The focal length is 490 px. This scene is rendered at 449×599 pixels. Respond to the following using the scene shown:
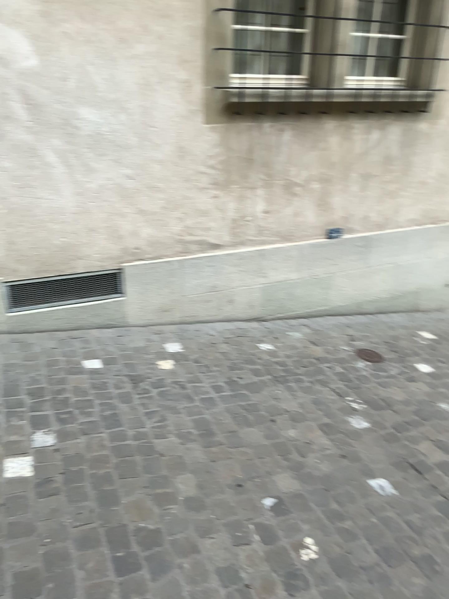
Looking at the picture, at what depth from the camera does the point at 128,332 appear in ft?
10.3

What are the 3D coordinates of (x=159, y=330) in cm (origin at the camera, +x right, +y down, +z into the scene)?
(-42, 24, 324)

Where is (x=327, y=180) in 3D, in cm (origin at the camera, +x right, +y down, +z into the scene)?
(70, -76, 332)

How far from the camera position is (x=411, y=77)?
354cm

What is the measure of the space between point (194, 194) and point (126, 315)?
0.89 m

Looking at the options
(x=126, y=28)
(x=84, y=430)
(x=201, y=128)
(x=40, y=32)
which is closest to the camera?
(x=84, y=430)

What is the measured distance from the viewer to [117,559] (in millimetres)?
1668

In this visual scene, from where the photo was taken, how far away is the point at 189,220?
3104 mm

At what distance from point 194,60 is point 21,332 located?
186cm

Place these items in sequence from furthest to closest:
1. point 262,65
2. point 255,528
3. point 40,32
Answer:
point 262,65, point 40,32, point 255,528

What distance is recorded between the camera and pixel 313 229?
3385 millimetres

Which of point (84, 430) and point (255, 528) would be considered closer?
point (255, 528)

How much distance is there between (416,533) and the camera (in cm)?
199

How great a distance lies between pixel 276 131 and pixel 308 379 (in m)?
1.56

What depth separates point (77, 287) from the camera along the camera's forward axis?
9.76 ft

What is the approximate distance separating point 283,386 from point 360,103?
184 centimetres

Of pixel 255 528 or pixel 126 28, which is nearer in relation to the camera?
pixel 255 528

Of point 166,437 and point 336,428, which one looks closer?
point 166,437

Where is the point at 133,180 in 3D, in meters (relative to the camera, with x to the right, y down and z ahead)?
(-0.52, -0.65, 2.87)

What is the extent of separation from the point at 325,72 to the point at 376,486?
257 centimetres

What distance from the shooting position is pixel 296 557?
179 cm

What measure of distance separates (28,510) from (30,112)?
6.16ft

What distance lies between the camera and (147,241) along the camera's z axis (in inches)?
120
